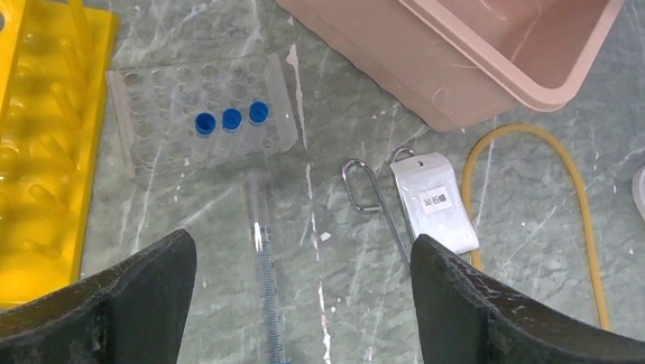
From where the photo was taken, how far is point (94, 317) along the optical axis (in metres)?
0.085

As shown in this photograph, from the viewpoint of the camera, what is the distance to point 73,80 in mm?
350

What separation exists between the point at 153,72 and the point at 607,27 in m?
0.352

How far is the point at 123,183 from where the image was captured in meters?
0.372

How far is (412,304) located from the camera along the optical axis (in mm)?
417

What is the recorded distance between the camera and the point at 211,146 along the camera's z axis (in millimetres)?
358

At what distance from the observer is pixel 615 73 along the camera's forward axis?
21.78 inches

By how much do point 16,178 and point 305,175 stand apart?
216 millimetres

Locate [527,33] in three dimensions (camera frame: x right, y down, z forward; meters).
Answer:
(0.203, -0.147, 0.477)

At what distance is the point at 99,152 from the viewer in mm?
372

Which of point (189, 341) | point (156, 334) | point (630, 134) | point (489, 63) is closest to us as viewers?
point (156, 334)

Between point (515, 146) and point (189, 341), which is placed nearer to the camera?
point (189, 341)

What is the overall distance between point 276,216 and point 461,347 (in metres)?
0.313

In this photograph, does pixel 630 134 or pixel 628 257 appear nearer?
pixel 628 257

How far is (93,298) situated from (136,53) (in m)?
0.351

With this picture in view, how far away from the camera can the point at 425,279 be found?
0.126 meters

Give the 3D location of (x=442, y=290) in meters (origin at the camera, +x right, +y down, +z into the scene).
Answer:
(0.027, 0.024, 0.108)

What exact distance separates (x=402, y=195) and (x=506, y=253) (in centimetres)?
12.0

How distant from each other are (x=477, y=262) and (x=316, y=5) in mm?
266

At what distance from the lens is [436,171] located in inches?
17.41

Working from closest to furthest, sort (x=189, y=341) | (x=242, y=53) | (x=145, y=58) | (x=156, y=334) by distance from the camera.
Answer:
(x=156, y=334) < (x=189, y=341) < (x=145, y=58) < (x=242, y=53)

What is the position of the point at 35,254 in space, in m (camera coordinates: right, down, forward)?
(-0.198, 0.050, 0.331)
